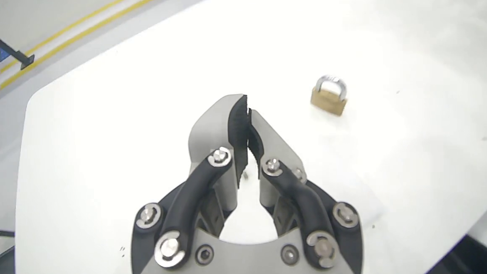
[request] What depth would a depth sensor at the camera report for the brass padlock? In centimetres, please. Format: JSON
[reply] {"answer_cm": 25.4}
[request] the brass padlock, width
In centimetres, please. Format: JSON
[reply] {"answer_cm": 4.2}
